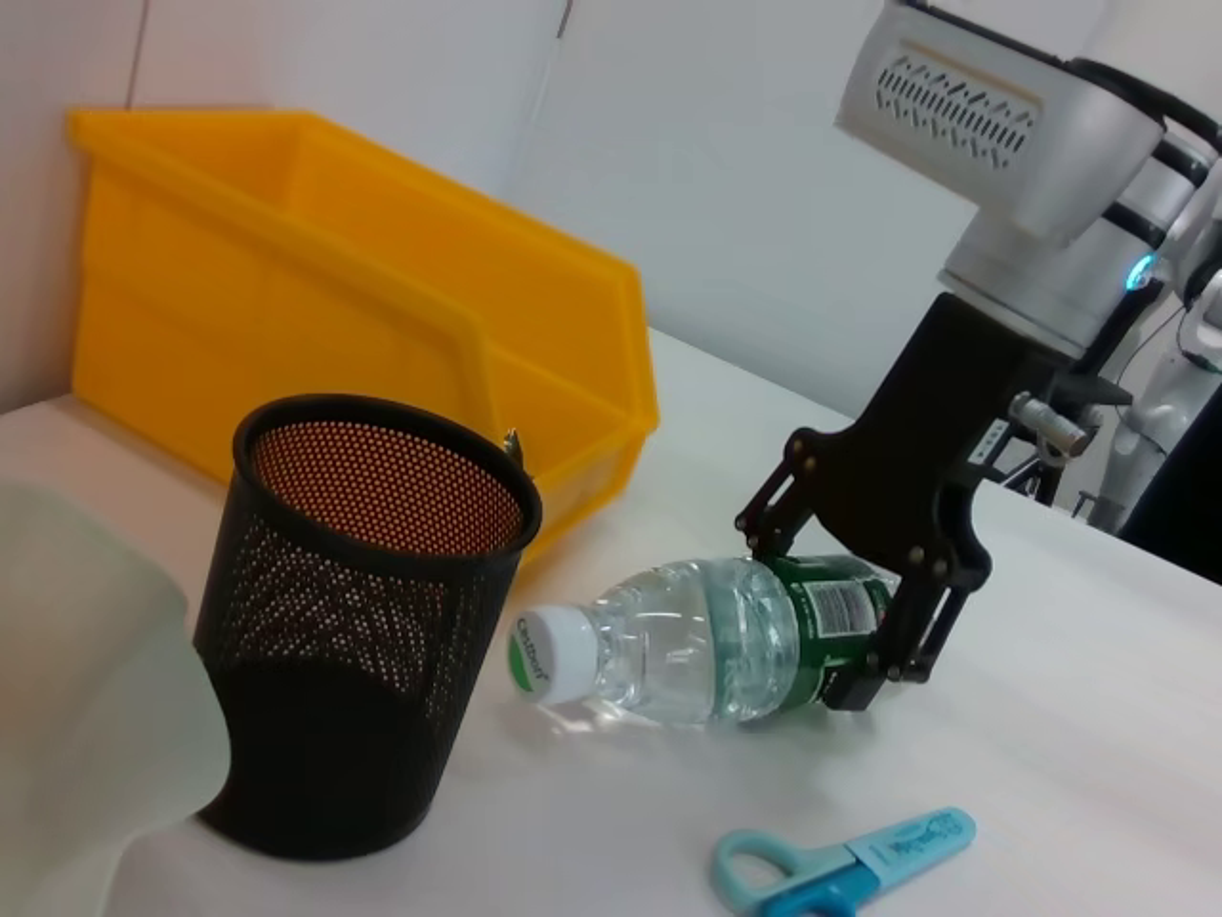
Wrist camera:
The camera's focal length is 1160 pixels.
Give me a length estimate for the pen holder. Use centimeters. Tell me briefly.
Taking its longest dimension, the pen holder measures about 12.8 cm.
distance camera the yellow trash can
Use centimeters. Tell me briefly.
The yellow trash can has a depth from the camera of 41.4 cm.
What would you say the width of the bottle is? Use centimeters. Tell me briefly.
Side to side, the width of the bottle is about 5.8 cm.
